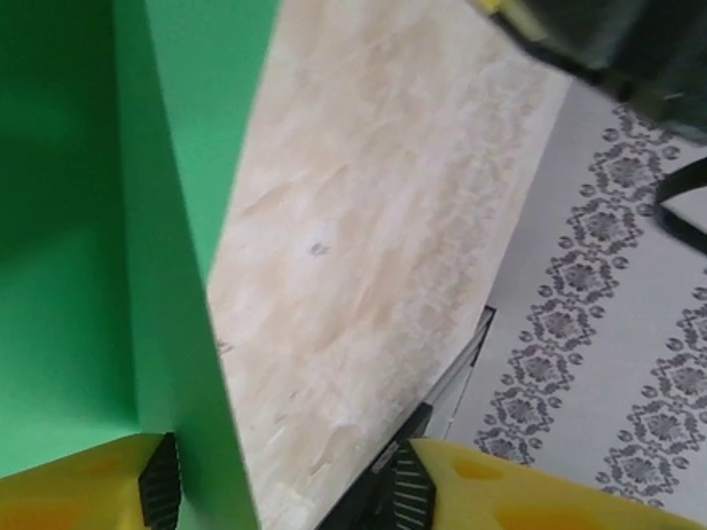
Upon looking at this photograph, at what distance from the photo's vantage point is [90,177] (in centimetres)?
11.1

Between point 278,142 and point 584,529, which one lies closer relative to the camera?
point 584,529

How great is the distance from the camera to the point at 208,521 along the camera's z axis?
0.315 feet

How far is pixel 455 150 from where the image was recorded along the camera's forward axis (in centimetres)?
32.5

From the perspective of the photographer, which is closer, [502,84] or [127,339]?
[127,339]

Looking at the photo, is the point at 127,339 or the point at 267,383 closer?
the point at 127,339

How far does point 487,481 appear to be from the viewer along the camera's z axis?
79 millimetres

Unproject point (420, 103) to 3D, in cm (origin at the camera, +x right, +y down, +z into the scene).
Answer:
(2.6, -6.4, 25.2)

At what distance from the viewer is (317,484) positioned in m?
0.353

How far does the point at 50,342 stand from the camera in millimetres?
119

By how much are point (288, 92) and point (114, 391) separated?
0.280 ft

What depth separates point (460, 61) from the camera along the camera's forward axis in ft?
0.904

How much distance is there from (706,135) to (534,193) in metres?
0.598

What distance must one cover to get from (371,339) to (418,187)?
85 mm

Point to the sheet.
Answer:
(182,248)

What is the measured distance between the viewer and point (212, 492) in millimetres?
90

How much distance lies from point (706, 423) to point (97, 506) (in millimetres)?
723

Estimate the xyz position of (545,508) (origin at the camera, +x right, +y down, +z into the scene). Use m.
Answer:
(0.022, 0.028, 0.076)
